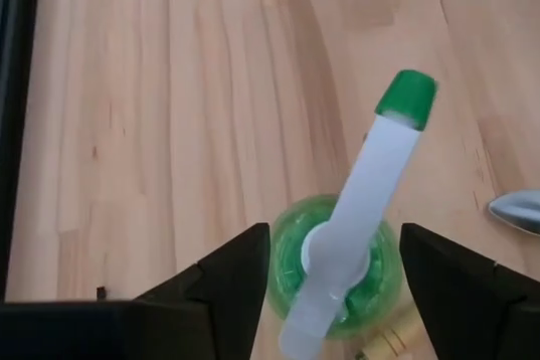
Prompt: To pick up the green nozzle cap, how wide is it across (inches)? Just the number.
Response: 0.5

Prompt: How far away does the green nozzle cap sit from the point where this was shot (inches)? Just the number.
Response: 3.6

